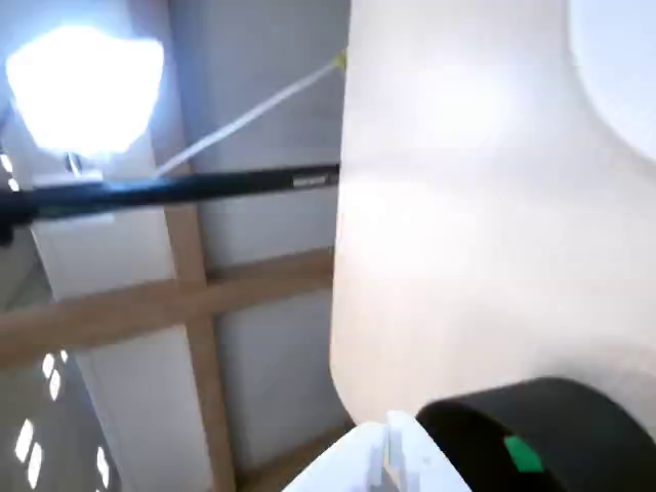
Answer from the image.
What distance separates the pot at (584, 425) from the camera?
17.2 centimeters.
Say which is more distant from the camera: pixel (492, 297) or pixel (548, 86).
Pixel (492, 297).
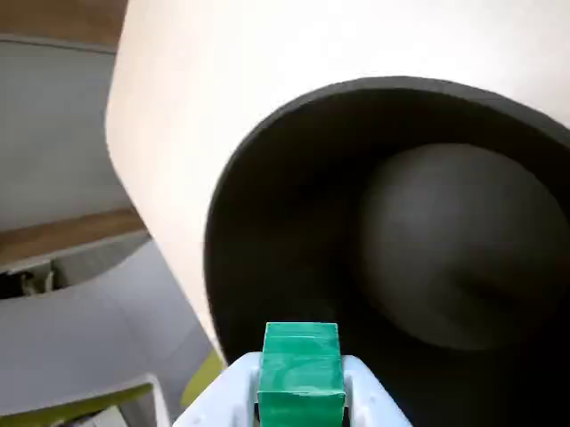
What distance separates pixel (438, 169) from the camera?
13.6 centimeters.
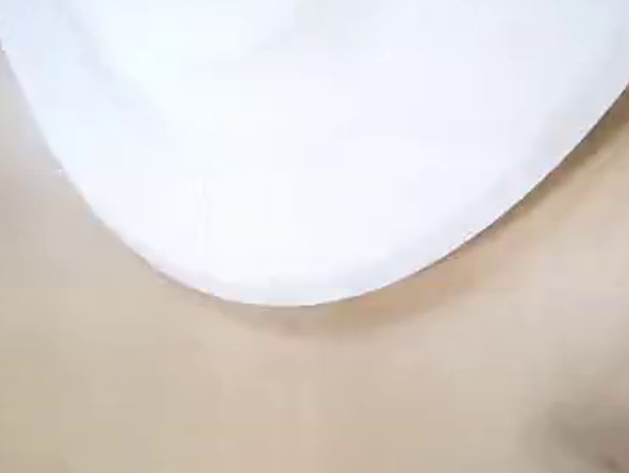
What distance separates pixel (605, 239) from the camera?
10.7 centimeters.
